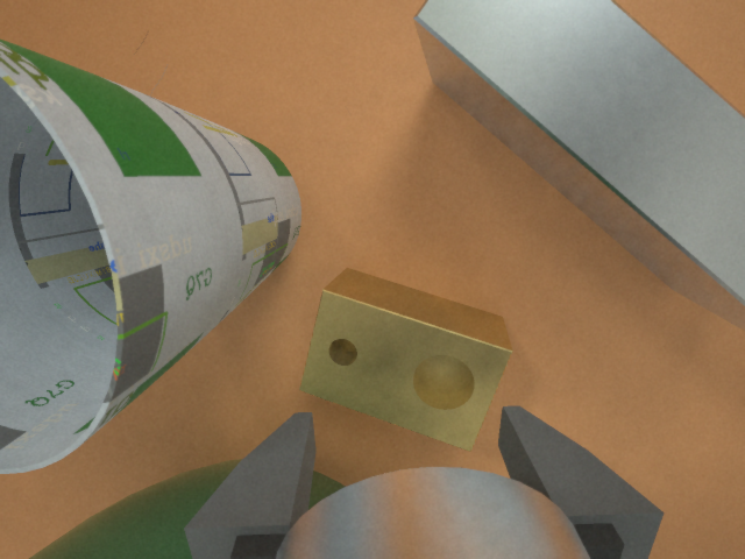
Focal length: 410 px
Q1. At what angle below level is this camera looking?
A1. 71°

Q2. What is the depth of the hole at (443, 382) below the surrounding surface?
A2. 0.012m

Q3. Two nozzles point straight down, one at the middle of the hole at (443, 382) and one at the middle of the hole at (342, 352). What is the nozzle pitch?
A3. 0.042m

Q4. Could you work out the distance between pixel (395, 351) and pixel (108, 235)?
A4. 0.112m

